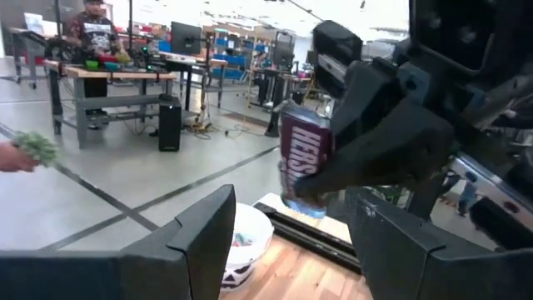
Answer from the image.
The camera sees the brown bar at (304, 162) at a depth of 14.5 centimetres.
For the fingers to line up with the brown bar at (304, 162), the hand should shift 0.9 centimetres right.
